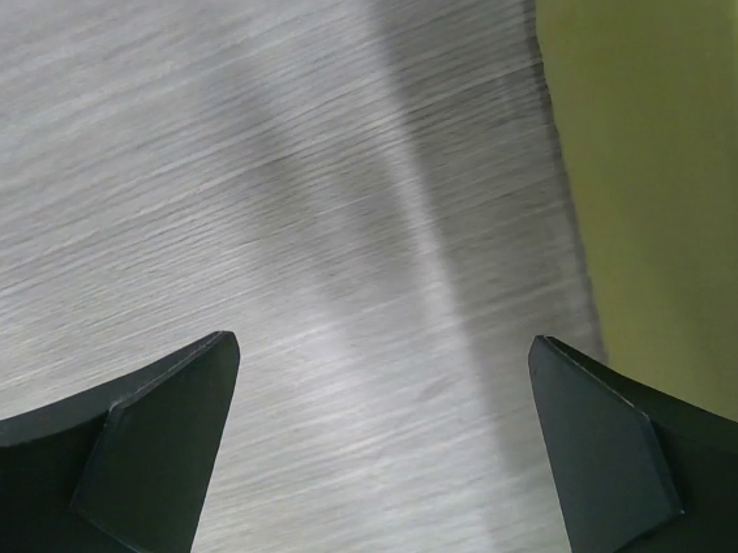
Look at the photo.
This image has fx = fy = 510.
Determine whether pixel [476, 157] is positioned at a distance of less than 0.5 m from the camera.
yep
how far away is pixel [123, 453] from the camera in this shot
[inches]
The depth is 3.5 in.
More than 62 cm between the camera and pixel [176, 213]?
nope
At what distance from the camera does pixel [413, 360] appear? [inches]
10.4 in from the camera.
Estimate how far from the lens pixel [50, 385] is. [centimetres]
It's roughly 27.1 cm from the lens.
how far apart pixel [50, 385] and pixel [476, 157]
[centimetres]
~24.8 cm
